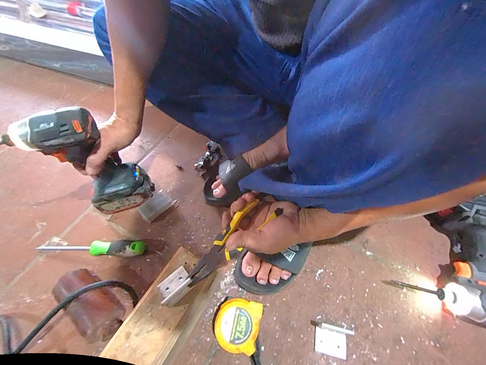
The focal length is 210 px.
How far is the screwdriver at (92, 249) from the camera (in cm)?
42.1
